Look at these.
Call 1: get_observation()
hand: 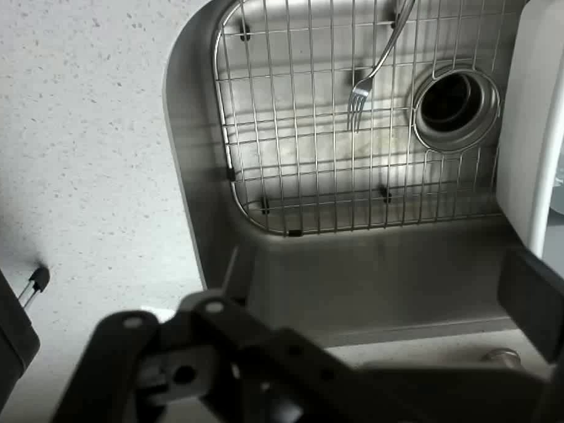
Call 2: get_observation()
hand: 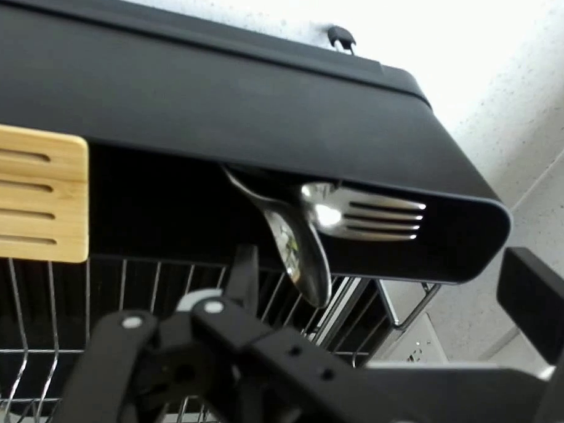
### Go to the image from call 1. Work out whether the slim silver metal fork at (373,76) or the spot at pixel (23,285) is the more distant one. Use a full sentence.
Given the slim silver metal fork at (373,76) and the spot at pixel (23,285), the farther one from the lens is the slim silver metal fork at (373,76).

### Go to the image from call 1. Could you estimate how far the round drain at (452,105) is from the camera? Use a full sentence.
Seen from the camera, the round drain at (452,105) lies at a depth of 63.6 centimetres.

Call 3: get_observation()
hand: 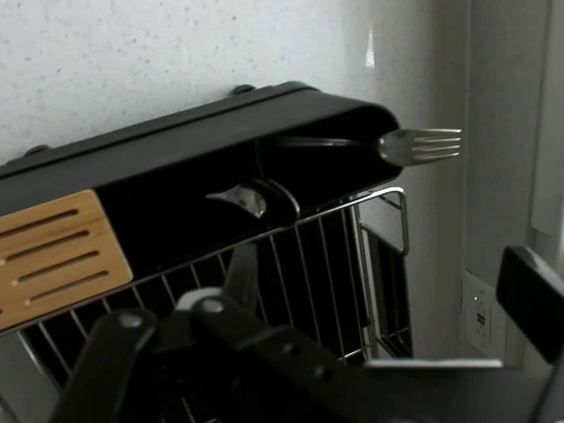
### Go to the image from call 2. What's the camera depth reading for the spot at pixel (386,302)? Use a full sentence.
The spot at pixel (386,302) has a depth from the camera of 34.1 centimetres.

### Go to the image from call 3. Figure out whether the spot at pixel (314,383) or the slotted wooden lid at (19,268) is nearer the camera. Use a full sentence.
For the slotted wooden lid at (19,268) versus the spot at pixel (314,383), closer to the camera is the spot at pixel (314,383).

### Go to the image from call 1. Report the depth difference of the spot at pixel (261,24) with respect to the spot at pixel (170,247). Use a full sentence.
Relative to the camera, the spot at pixel (261,24) is deeper than the spot at pixel (170,247) by 10.0 centimetres.

